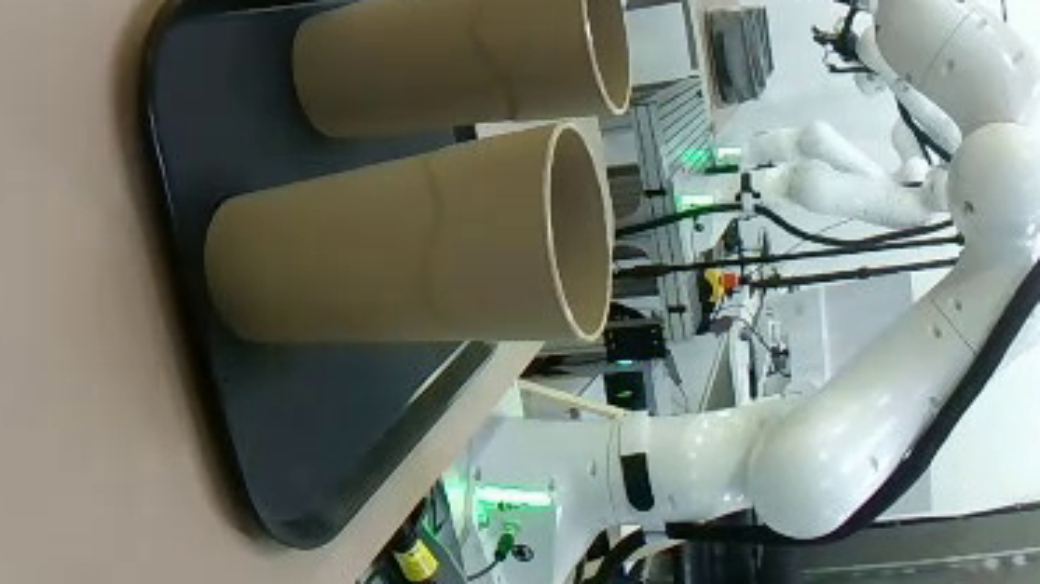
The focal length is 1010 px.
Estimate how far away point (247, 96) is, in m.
0.458
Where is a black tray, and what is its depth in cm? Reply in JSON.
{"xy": [311, 423], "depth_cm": 48.7}
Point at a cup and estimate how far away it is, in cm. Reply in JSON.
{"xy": [504, 40], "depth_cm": 45.5}
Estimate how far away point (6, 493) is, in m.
0.302
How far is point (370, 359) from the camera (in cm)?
55.3
